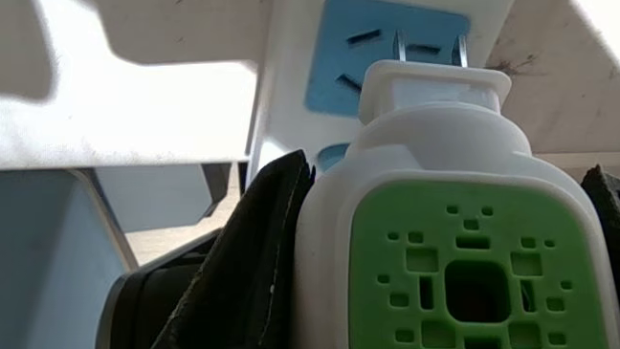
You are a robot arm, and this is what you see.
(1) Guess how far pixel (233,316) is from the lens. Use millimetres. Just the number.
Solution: 83
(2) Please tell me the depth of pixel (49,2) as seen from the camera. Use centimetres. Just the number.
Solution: 18.1
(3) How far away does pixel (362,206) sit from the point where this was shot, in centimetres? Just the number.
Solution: 8.3
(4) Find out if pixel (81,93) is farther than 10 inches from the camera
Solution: Nope
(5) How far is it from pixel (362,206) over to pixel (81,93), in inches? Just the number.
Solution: 5.8
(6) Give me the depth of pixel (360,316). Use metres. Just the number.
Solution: 0.074
